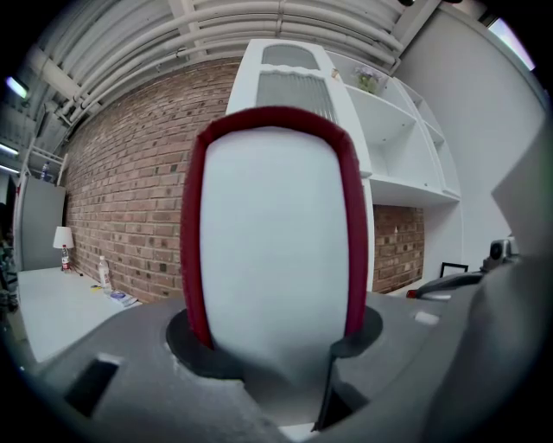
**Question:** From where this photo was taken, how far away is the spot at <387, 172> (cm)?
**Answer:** 52.4 centimeters

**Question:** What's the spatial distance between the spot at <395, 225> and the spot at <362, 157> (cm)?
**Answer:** 60.1 centimeters

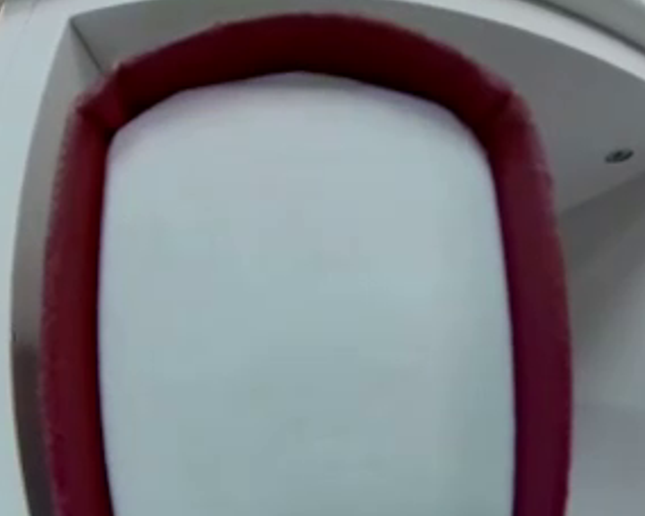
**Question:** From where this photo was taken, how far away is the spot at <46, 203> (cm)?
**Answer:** 7.1 centimeters

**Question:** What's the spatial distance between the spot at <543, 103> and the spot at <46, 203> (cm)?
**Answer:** 16.7 centimeters

